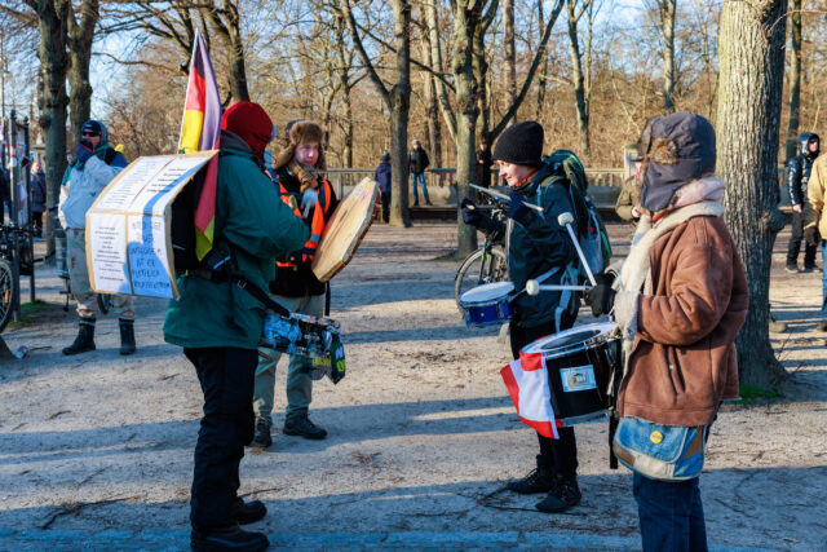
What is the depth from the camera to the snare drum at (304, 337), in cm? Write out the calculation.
Edge pixels: (263, 320), (339, 333)
True size across the view ≈ 37.4 cm
Size in the image = √((339 - 263)² + (333 - 320)²) = 77 px
Focal length ≈ 830 px
Depth = focal length × true size / size in the image = 830 × 37.4 / 77 = 403.1 cm
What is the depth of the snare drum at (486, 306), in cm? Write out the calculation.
Edge pixels: (458, 302), (512, 302)
True size across the view ≈ 27.1 cm
Size in the image = 512 - 458 = 54 px
Depth = focal length × true size / size in the image = 830 × 27.1 / 54 = 416.5 cm
